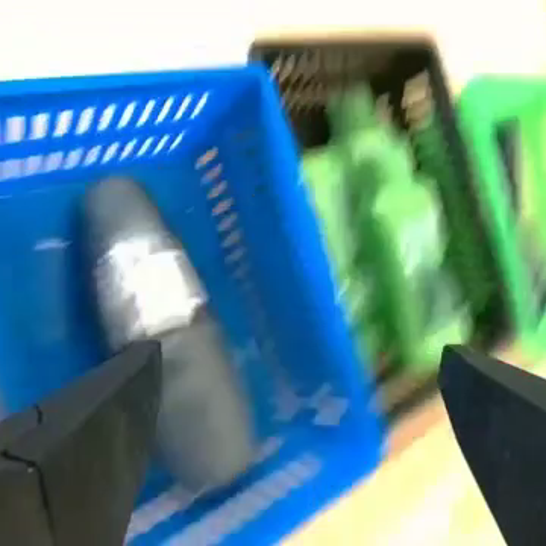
Question: the move, not forward, that aims the claw at the blue basket at pixel 17,141? Measure in mm.
Answer: Left by 83 millimetres / up by 44 millimetres

Question: In the wrist cam, what up/down offset separates the end effector's pointing axis from the black basket at pixel 317,67? Measure in mm.
Answer: Up by 68 millimetres

Question: Identify whether the black basket at pixel 317,67 is left or right of the gripper in the image.
Answer: Right

